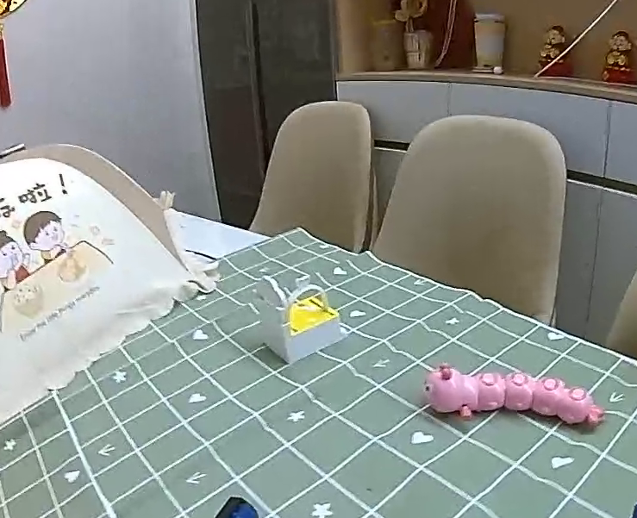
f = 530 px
camera depth of the surface at (348, 35):
151 cm.
viewer distance to the surface at (469, 227):
110 cm.
est. distance the surface at (102, 368) to the surface at (184, 290):
16 cm.
